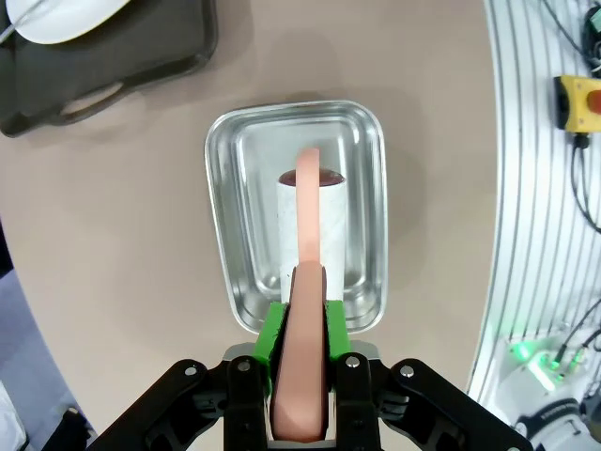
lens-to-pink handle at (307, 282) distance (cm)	15.5
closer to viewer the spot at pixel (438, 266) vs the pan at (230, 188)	pan at (230, 188)
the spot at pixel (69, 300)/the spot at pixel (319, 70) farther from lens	spot at pixel (69, 300)
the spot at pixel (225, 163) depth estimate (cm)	25.3
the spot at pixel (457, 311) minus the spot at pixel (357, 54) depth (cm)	6.8
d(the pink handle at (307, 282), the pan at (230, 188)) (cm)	13.7
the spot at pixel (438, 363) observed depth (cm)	34.6
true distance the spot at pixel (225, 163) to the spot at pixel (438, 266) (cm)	21.6
